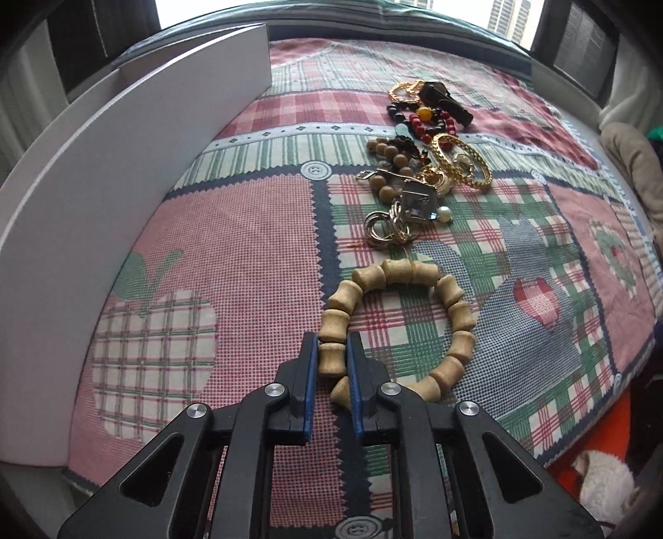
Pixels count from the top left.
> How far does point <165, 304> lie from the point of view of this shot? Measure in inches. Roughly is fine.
about 5 inches
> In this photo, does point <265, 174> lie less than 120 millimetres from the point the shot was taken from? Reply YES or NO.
NO
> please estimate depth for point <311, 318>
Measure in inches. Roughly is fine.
about 5 inches
